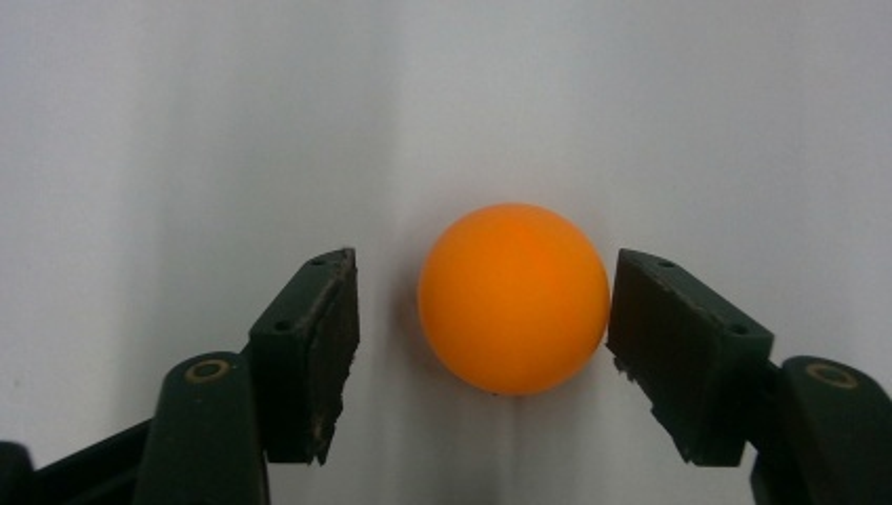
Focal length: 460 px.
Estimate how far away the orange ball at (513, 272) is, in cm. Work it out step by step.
True span ≈ 3.9 cm
Endpoints: (513, 205), (513, 394)
Span in the image = 394 − 205 = 189 px
Distance from the camera = focal length × true span / span in the image = 460 × 3.9 / 189 = 9.5 cm
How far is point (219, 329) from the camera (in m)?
0.13
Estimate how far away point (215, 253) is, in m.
0.13
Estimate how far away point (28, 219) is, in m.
0.13
